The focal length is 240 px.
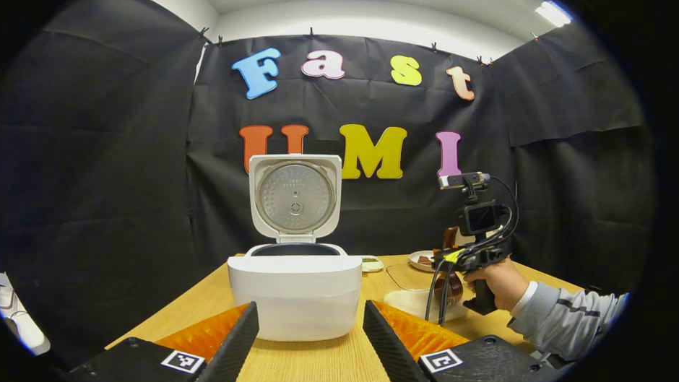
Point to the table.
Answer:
(305, 371)

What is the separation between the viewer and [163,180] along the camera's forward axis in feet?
2.568

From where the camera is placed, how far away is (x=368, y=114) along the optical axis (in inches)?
43.77

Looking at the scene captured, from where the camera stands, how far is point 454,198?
121.9 cm

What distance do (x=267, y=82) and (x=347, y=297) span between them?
3.803 feet

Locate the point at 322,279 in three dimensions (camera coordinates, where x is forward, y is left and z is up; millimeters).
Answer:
(318, 23, -148)

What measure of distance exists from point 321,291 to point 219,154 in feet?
3.074

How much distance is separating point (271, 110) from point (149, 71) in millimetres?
676

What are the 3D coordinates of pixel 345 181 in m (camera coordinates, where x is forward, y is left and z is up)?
(1.123, -0.031, 0.052)

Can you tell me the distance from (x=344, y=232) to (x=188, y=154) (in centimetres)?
89.5

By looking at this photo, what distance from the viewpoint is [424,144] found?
1.185 meters

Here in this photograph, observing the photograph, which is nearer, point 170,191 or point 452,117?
point 170,191

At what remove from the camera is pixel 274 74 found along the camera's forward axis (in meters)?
1.044

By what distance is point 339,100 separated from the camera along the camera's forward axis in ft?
3.573

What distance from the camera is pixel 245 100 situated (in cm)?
101.9

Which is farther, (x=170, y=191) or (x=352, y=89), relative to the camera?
(x=352, y=89)

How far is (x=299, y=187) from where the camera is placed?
567 mm

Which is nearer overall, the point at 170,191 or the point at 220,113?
the point at 170,191
